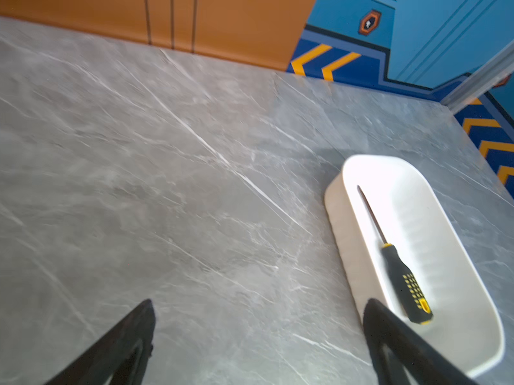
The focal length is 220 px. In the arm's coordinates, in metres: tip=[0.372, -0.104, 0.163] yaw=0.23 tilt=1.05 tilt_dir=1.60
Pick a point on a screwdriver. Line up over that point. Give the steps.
Screwdriver: at (411, 295)
Where the gripper would land: (217, 321)
Offset right in the picture ≈ 0.240 m
Offset up in the picture ≈ 0.028 m
Picture right, in the arm's axes = (cos(yaw), sin(yaw)) = (cos(0.23), sin(0.23)) = (0.974, 0.228)
Picture up, in the arm's axes = (-sin(yaw), cos(yaw)) = (-0.228, 0.974)
Move = offset right × picture right + offset up × picture up = 0.240 × (0.974, 0.228) + 0.028 × (-0.228, 0.974) = (0.227, 0.082) m
Goal = tip + move = (0.372, -0.104) + (0.227, 0.082) = (0.599, -0.022) m
Distance to move = √(0.227² + 0.082²) = 0.241 m
Lined up before moving (within 0.02 m)? 0.241 ≥ 0.02, so no
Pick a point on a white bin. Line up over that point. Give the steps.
White bin: at (464, 332)
Where the gripper would land: (217, 321)
Offset right in the picture ≈ 0.315 m
Offset up in the picture ≈ -0.010 m
Picture right, in the arm's axes = (cos(yaw), sin(yaw)) = (cos(0.23), sin(0.23)) = (0.974, 0.228)
Picture up, in the arm's axes = (-sin(yaw), cos(yaw)) = (-0.228, 0.974)
Move = offset right × picture right + offset up × picture up = 0.315 × (0.974, 0.228) + (-0.010) × (-0.228, 0.974) = (0.309, 0.062) m
Goal = tip + move = (0.372, -0.104) + (0.309, 0.062) = (0.681, -0.042) m
Distance to move = √(0.309² + 0.062²) = 0.315 m
Lined up before moving (within 0.02 m)? 0.315 ≥ 0.02, so no
